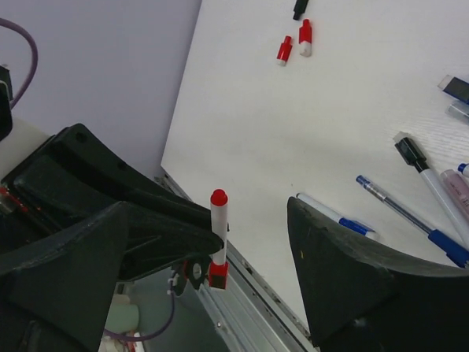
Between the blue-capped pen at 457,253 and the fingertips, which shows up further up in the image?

The fingertips are further up in the image.

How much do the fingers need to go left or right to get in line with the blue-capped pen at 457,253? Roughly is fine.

Looks like 18 centimetres right.

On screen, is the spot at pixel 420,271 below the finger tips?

Yes.

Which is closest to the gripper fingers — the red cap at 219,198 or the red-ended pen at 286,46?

The red cap, it's closer.

